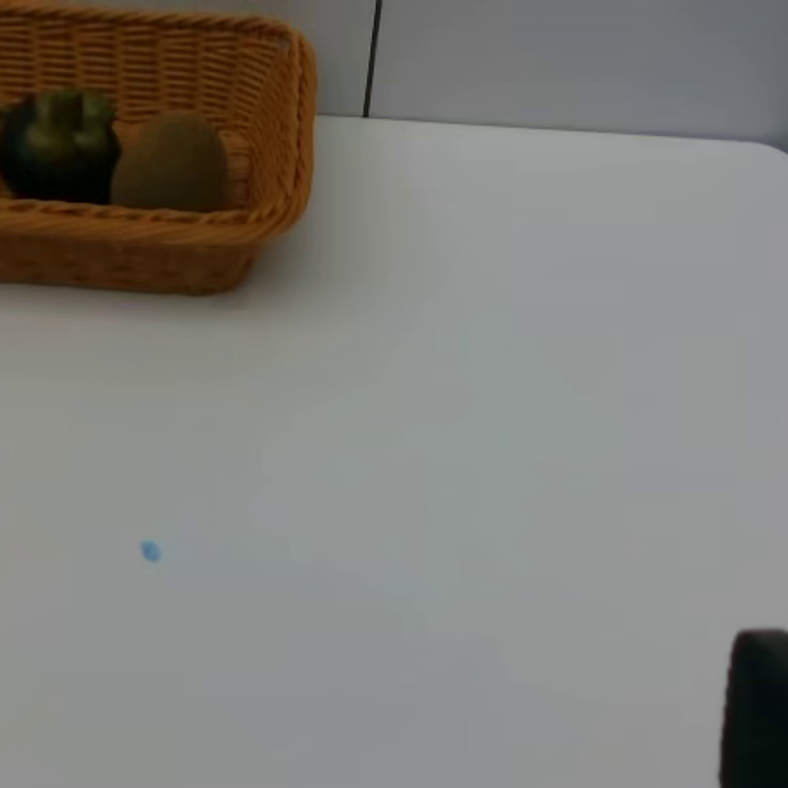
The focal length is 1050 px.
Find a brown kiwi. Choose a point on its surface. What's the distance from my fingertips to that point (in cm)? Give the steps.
Where the fingertips would meet: at (327, 698), depth: about 12.0 cm
Brown kiwi: at (175, 165), depth: about 55.5 cm
Forward = object depth - fingertip depth = 55.5 - 12.0 = 43.5 cm
Right of the fingertips: about -6.3 cm
Down from the fingertips: about -16.9 cm
Straight-line distance = sqrt(forward^2 + right^2 + down^2) = sqrt(43.5^2 + (-6.3)^2 + (-16.9)^2) = 47.1 cm
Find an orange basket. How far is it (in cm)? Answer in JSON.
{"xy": [245, 70], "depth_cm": 65.2}
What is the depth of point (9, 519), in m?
0.481
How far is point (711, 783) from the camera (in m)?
0.409
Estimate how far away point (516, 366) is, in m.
0.566
